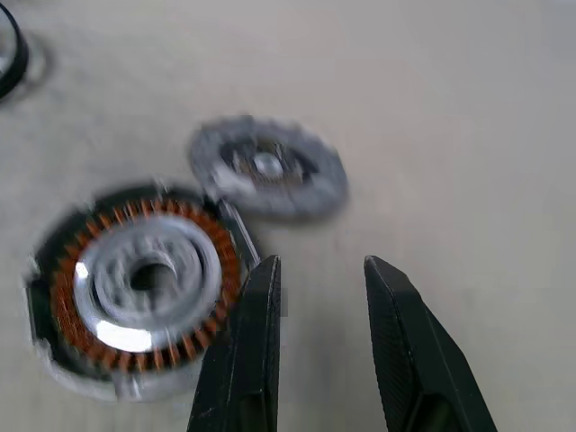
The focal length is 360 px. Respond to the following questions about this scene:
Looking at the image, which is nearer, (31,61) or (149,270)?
(149,270)

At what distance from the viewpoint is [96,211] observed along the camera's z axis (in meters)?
0.145

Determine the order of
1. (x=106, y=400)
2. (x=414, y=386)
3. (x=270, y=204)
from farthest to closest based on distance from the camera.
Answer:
1. (x=270, y=204)
2. (x=106, y=400)
3. (x=414, y=386)

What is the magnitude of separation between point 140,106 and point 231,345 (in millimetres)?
177

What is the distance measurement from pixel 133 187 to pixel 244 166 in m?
0.052

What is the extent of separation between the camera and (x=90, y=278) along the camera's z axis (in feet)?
0.412

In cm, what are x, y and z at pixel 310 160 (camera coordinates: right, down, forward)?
(1.4, -2.9, 18.9)

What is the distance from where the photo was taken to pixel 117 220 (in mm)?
141

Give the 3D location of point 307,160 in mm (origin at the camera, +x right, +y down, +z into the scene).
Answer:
(12, -28, 188)

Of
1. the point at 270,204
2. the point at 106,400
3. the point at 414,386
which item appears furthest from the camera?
the point at 270,204

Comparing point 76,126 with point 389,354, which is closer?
point 389,354

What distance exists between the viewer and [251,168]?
0.178 metres

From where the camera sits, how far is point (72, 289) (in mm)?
123

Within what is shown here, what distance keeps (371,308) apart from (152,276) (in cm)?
9.0

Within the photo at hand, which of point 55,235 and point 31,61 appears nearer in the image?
point 55,235

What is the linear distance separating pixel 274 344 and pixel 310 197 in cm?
10.9

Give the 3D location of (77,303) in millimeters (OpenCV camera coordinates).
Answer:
(-71, 31, 121)

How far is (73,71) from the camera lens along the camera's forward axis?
214 millimetres

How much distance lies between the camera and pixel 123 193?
0.499 ft

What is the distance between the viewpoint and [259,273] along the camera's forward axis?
0.087 m

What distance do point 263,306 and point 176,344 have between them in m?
0.057

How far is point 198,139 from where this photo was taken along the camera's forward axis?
0.183 meters
